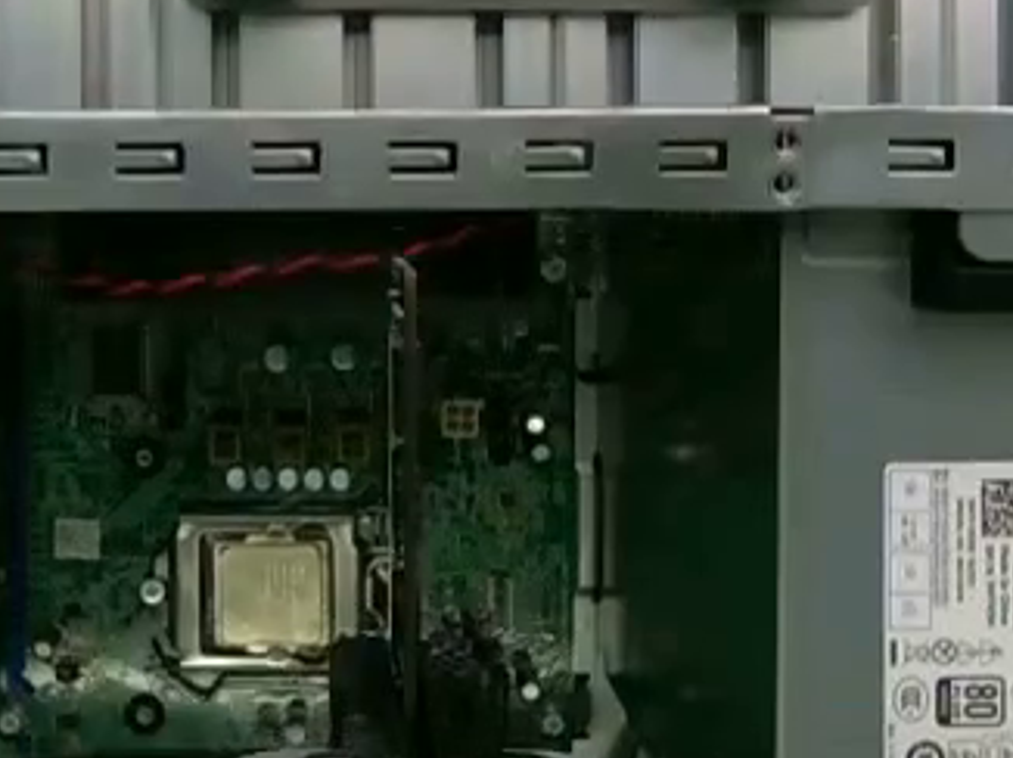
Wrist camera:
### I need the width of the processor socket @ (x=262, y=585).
5.2cm

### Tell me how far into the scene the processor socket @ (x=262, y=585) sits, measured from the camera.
35.0cm

